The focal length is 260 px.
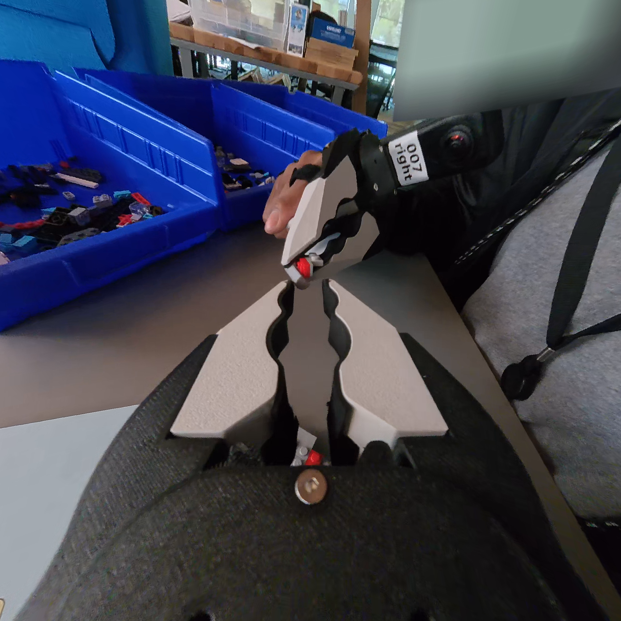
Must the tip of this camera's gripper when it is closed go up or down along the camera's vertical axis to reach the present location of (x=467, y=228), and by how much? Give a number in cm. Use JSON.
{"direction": "up", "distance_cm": 9.5}

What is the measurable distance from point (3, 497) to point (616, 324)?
1.176 ft

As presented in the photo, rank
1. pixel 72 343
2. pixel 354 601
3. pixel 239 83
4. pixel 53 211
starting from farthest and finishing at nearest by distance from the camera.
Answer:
1. pixel 239 83
2. pixel 53 211
3. pixel 72 343
4. pixel 354 601

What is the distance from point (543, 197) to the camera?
0.23 metres

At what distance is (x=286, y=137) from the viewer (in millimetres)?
418

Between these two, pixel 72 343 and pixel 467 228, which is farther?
pixel 467 228

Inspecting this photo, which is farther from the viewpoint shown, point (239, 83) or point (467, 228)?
point (239, 83)

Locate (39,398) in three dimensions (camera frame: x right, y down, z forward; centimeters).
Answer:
(-16.9, 5.5, 16.2)

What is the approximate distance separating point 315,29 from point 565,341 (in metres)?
1.59

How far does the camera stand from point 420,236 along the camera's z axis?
0.38 m

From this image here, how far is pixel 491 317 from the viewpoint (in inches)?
10.73

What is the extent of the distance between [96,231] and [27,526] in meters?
0.24

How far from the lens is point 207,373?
0.08 metres

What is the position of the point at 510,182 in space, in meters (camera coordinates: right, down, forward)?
(0.237, -0.152, 0.309)

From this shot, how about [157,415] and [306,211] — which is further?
[306,211]

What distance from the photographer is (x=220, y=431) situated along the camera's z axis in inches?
2.52

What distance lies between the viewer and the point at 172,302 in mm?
235

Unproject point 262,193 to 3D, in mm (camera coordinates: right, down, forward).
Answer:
(-58, -142, 316)

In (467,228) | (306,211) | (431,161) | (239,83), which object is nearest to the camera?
(306,211)

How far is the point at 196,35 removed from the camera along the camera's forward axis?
3.676 feet

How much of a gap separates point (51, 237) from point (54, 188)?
0.11 metres

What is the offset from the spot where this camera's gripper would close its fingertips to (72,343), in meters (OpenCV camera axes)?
(-0.174, 0.040, 0.039)

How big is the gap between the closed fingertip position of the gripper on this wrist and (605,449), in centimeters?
21.6

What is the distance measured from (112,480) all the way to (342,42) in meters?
1.69

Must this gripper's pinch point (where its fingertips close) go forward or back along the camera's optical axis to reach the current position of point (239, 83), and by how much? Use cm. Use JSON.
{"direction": "forward", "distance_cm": 36.1}

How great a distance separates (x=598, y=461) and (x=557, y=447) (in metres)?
0.03

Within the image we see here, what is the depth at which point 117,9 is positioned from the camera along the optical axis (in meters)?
0.34
